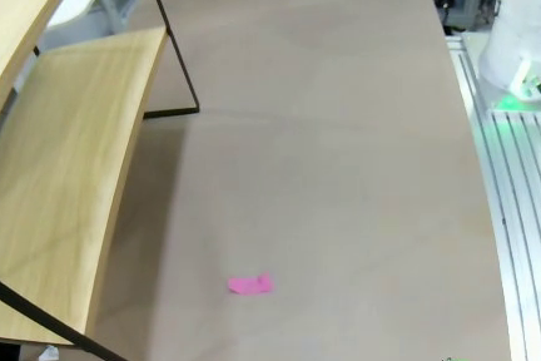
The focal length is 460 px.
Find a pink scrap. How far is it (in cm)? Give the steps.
Pixel: (261, 285)
Opposite edges: (228, 288), (272, 282)
Span in pixels = √((272 − 228)² + (288 − 282)²) = 44 px
Real span ≈ 5.1 cm
Depth = focal length × real span ÷ span in pixels = 460 × 5.1 ÷ 44 = 53.3 cm
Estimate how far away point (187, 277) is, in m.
0.537
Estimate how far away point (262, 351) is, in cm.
48.5
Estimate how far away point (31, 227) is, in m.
0.399
